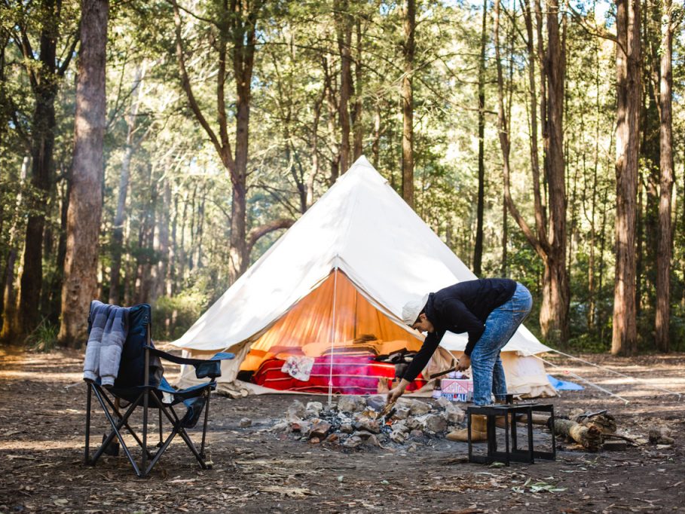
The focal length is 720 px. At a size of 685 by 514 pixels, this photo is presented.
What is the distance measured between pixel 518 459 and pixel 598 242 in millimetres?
20658

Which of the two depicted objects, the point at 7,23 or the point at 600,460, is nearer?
the point at 600,460

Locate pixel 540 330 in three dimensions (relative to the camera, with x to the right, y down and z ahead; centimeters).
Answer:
(456, 169, 1639)

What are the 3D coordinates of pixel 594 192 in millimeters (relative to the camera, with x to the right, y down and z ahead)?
(6900, -1766, 19516)

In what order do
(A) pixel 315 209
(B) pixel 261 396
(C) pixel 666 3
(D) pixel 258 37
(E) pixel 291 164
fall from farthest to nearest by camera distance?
(E) pixel 291 164, (D) pixel 258 37, (C) pixel 666 3, (A) pixel 315 209, (B) pixel 261 396

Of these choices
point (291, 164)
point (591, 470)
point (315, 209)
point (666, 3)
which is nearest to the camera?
point (591, 470)

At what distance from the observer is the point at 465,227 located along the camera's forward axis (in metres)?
30.1

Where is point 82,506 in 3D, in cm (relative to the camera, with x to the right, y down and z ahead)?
(-111, 106, 308)

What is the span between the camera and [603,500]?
10.8 feet

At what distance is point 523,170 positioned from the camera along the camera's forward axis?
27.4 m

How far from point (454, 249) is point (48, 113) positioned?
19263mm

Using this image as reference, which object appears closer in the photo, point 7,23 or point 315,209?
point 315,209

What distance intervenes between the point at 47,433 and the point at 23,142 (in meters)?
11.1

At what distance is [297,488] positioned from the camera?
3601 mm

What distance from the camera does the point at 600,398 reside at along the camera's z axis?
7.51 metres

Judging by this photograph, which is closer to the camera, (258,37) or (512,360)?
(512,360)

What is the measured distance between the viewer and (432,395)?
7.60 m

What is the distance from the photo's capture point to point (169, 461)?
417 cm

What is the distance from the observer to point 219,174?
95.7ft

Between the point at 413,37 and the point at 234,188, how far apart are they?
457 cm

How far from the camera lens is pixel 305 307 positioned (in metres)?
9.43

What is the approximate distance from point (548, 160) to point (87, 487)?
12.5 meters

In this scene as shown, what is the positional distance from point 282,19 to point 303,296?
7.75 meters
